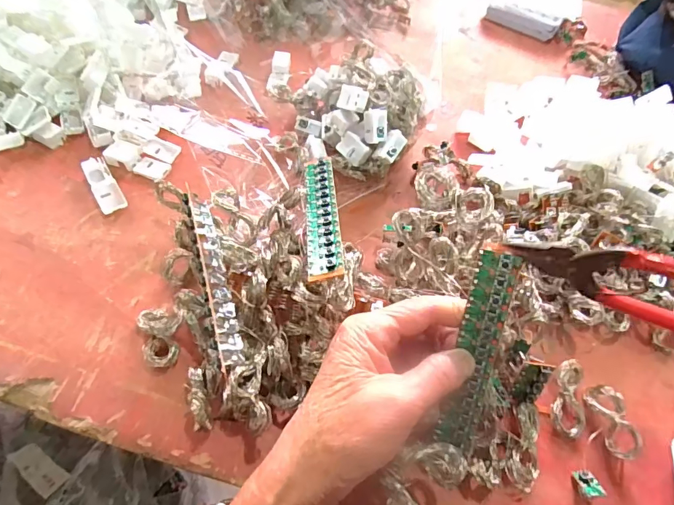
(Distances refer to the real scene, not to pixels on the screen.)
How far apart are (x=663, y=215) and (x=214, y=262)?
1.131 feet

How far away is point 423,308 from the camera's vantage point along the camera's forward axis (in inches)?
9.38

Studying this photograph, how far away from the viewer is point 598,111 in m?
0.421

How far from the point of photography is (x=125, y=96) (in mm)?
420

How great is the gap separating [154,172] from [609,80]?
49.6 centimetres

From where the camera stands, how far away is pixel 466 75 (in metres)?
0.494

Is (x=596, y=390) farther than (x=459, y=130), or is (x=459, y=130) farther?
(x=459, y=130)

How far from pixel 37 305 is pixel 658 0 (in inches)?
27.02

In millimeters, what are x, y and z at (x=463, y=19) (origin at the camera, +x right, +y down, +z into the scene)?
(163, -302, 571)

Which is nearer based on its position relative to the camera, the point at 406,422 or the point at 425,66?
the point at 406,422

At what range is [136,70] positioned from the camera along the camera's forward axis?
1.418 feet

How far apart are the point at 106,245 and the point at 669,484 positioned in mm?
418

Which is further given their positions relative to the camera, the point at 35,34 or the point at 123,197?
the point at 35,34

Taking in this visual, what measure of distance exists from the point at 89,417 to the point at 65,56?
33.5 cm

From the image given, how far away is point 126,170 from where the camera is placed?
1.255ft

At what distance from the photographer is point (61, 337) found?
298 mm

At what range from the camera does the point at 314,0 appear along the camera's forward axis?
0.512 metres

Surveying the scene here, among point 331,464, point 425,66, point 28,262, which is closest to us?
point 331,464

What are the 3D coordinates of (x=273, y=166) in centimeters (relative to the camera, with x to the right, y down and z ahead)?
(-5.6, -7.6, 38.8)

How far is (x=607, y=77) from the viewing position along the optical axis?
1.637 feet

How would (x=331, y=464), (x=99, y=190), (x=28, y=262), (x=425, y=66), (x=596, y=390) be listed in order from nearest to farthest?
(x=331, y=464), (x=596, y=390), (x=28, y=262), (x=99, y=190), (x=425, y=66)

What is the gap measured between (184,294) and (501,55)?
0.462 metres

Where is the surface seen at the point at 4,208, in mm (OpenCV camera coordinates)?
(-275, -37, 361)
